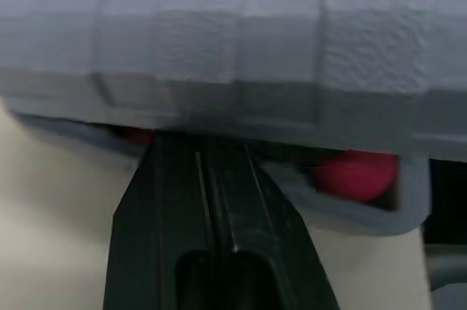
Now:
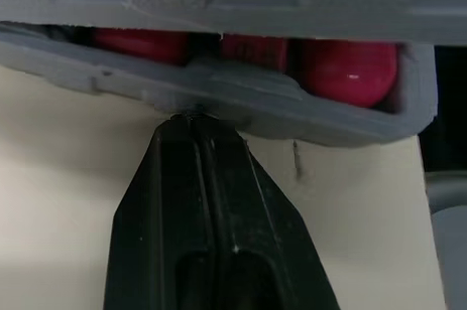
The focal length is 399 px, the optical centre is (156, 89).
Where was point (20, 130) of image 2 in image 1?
[56, 198]
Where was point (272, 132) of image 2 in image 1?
hidden
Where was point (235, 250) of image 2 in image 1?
on the gripper
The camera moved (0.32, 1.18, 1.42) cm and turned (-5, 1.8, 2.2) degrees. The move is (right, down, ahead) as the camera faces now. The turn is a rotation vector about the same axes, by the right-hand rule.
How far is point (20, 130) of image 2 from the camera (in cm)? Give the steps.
Same point in image 1: (56, 198)
Lens distortion: small
With the camera's turn undone = (56, 198) rotated by (5, -1.8, -2.2) degrees = (48, 166)
Parallax in y = 166 - 130 = 36 px
Pixels from centre = 166 - 89 = 77 px
Depth = (focal length * move down - pixels from centre * move ahead) / parallax = (399 * 1.18 - 77 * 1.42) / 36 = (470.82 - 109.34) / 36 = 361.48 / 36 = 10.0 cm
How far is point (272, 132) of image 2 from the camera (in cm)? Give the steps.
Same point in image 1: hidden, so can't triangulate
Estimated depth ~ 9.5 cm
